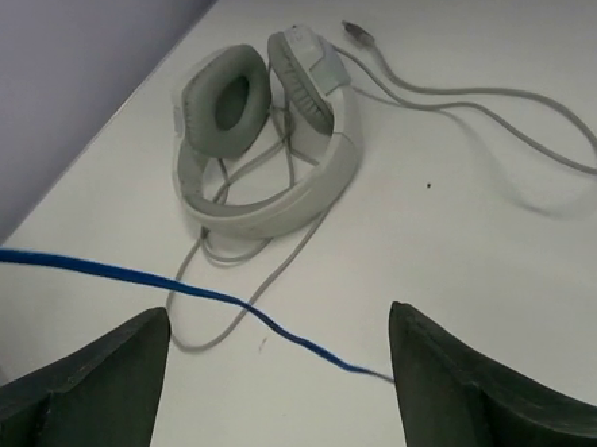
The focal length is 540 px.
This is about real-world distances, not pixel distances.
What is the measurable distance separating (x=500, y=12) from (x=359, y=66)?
141mm

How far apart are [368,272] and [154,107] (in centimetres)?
41.3

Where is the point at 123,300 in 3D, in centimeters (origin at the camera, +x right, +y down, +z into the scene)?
(-17.4, 7.7, 52.6)

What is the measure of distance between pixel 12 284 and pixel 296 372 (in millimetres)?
410

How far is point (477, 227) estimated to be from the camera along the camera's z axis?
39.9 cm

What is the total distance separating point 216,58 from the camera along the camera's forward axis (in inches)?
20.44

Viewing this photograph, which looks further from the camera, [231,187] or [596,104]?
[231,187]

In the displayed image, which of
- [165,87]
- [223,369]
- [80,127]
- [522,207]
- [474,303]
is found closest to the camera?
[474,303]

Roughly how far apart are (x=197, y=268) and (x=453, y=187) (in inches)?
9.55

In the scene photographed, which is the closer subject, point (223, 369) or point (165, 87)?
point (223, 369)

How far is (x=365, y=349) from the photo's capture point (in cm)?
38.5

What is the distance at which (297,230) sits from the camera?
47.4 cm

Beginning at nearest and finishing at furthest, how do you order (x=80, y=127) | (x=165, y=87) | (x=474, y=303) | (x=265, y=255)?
(x=474, y=303)
(x=265, y=255)
(x=165, y=87)
(x=80, y=127)

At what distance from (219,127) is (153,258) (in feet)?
0.484

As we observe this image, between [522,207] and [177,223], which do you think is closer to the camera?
[522,207]

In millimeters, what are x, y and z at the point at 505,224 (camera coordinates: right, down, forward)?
(152, 1, 390)

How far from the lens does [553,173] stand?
0.396m

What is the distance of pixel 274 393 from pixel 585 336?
8.52 inches

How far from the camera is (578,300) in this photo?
1.112ft

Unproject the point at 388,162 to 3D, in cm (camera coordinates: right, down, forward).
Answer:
(7.9, -5.3, 47.1)

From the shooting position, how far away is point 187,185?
0.520m

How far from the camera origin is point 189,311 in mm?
479

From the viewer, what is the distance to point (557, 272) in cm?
35.5
